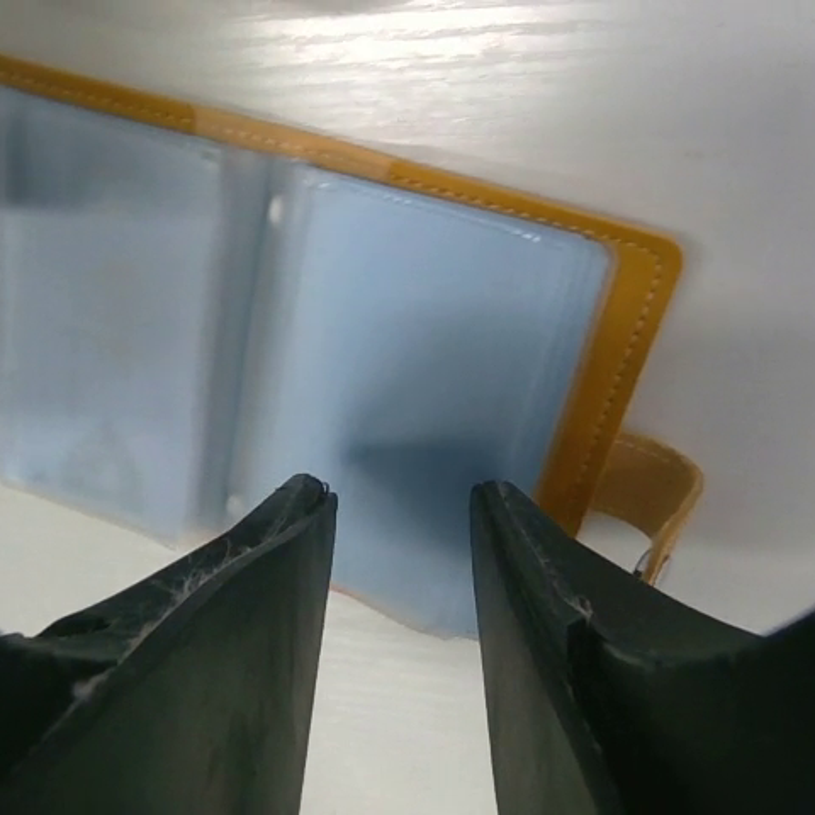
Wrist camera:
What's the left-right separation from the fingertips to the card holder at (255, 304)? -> 33 mm left
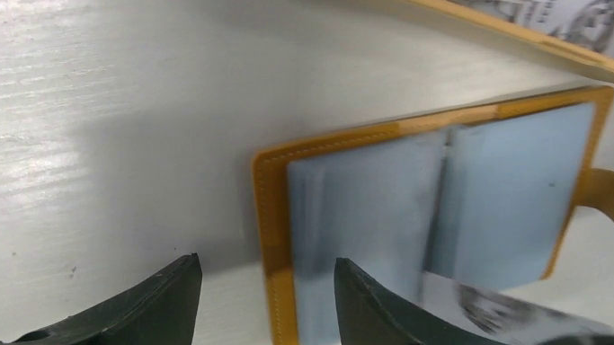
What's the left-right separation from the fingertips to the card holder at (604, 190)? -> 161 mm right
